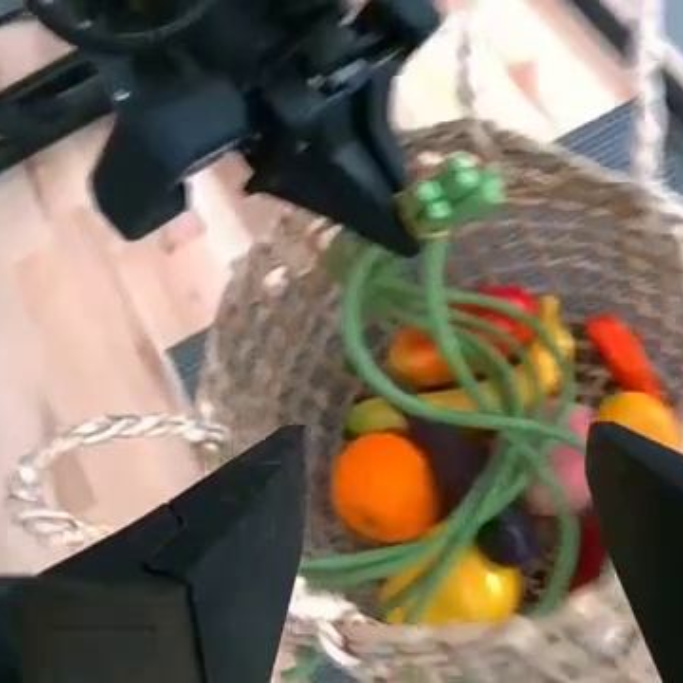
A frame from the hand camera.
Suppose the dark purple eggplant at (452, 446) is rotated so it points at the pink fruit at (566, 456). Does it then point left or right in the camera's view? right
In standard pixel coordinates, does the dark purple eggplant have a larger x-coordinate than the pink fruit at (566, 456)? no
